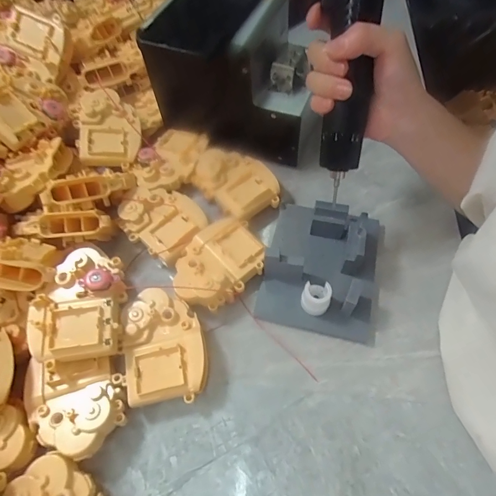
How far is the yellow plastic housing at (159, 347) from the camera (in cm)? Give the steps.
Edges: (158, 288), (158, 402)
Physical size ~ 10.3 cm
Apparent size = 402 - 288 = 114 px
Focal length ~ 360 px
Distance = focal length * physical size / apparent size = 360 * 10.3 / 114 = 32.5 cm
